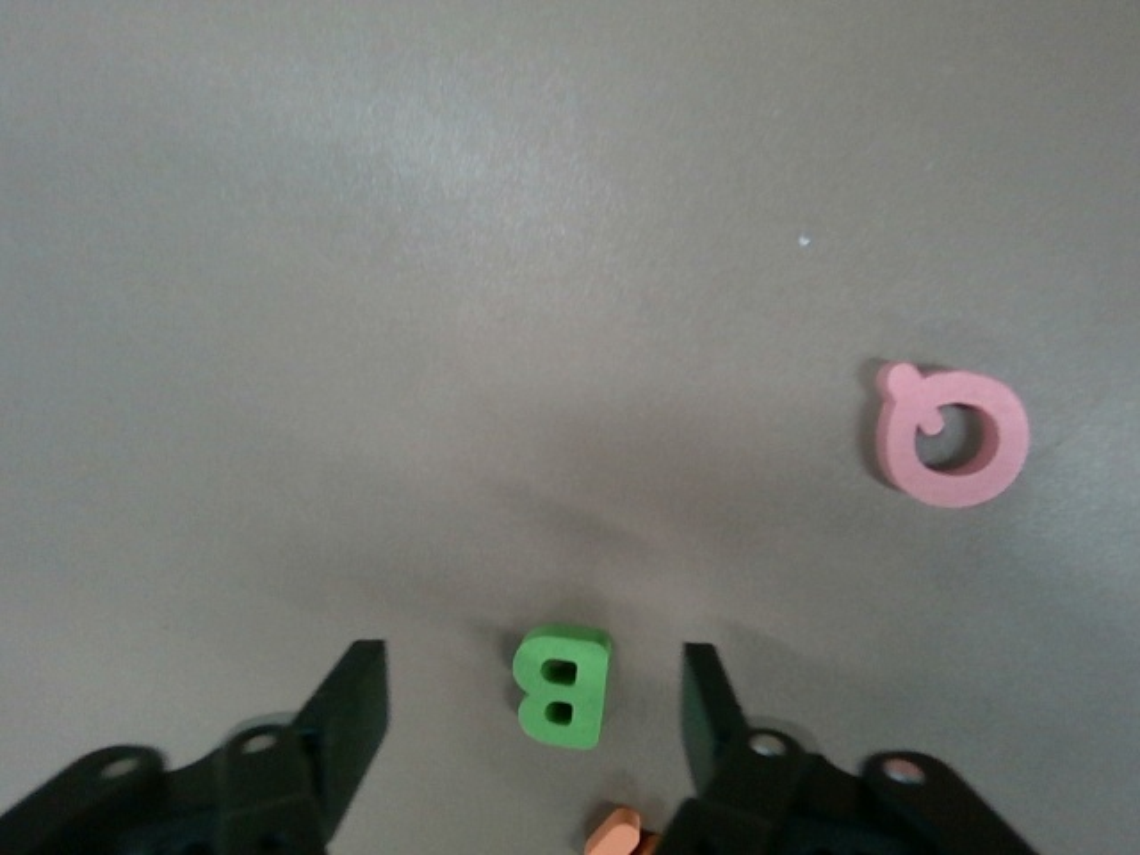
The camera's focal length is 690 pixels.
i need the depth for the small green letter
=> 189mm.
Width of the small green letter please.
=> 24mm.
